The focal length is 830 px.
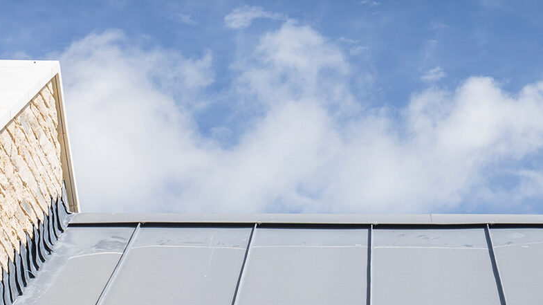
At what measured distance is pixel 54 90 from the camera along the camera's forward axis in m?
7.45

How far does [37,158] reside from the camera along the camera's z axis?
697 centimetres

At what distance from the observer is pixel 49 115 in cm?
735

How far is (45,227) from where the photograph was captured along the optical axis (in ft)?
22.7

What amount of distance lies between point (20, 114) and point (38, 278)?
1.25m

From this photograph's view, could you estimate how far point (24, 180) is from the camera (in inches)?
260

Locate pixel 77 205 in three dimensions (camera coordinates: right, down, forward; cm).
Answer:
(-175, 50, 781)

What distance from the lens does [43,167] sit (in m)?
7.10

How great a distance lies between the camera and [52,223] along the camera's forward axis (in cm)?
708

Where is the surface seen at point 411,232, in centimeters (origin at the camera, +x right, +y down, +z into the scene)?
(120, 68, 699)

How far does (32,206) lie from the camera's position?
671cm

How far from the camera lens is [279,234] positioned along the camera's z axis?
23.2ft

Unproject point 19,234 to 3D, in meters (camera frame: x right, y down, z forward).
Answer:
(-1.86, 0.63, 6.37)
